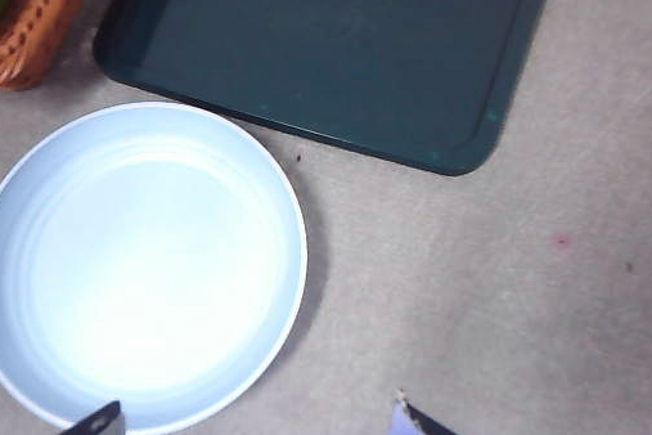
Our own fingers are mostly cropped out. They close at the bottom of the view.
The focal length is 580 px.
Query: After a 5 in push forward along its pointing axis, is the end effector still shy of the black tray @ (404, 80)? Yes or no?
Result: Yes.
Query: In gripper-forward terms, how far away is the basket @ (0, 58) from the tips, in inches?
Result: 9.5 in.
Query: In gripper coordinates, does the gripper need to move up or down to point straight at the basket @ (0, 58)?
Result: Up.
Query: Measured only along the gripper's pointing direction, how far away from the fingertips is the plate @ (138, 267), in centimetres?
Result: 22.6 cm.
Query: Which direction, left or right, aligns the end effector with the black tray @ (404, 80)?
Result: Right.
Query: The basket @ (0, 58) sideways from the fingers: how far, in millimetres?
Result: 145 mm to the left.
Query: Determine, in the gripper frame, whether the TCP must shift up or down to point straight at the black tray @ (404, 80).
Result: Up.
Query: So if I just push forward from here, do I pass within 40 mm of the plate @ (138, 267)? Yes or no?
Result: No.
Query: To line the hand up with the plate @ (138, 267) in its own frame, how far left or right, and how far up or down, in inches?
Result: 2.9 in to the left, then 1.4 in down.
